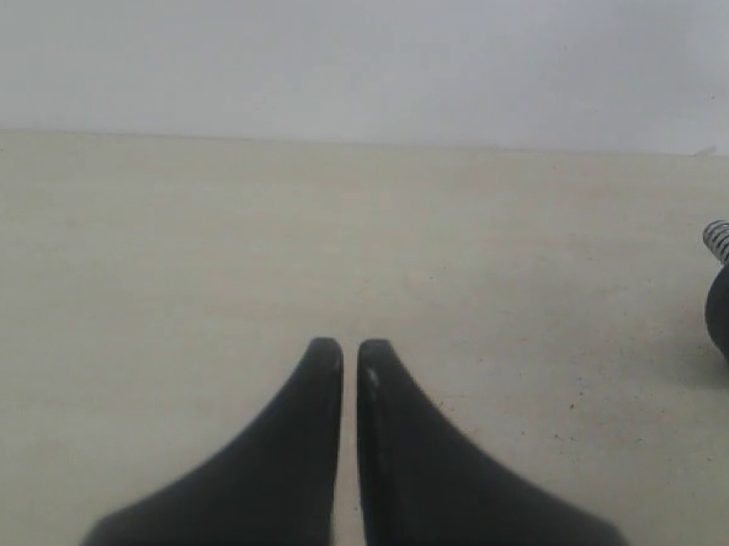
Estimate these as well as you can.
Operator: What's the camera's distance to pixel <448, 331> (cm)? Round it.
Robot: roughly 41 cm
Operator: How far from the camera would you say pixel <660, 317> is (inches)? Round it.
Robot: roughly 17 in
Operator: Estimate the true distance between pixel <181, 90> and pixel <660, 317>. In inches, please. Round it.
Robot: roughly 20 in
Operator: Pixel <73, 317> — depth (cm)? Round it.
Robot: roughly 41 cm
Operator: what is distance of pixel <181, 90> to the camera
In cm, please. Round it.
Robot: roughly 63 cm
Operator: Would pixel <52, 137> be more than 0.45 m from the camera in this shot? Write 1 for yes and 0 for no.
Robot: 1
